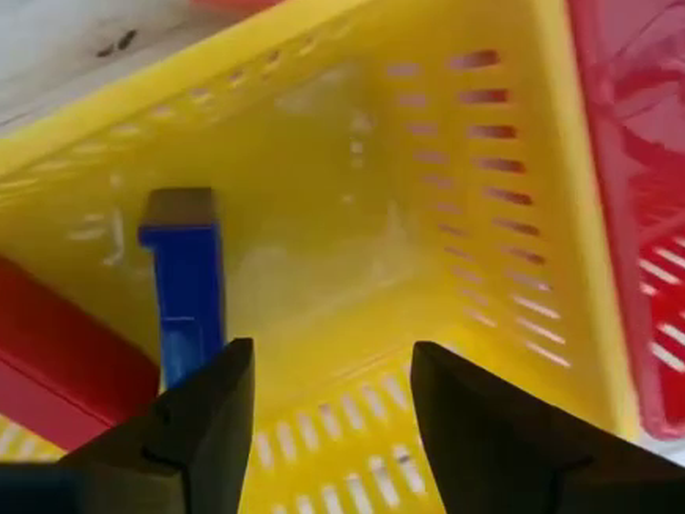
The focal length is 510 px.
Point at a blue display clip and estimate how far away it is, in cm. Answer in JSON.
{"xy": [180, 229], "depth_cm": 10.4}
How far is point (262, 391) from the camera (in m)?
0.157
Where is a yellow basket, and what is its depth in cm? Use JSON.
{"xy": [372, 115], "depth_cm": 13.3}
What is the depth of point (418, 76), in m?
0.111
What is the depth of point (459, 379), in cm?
8.4
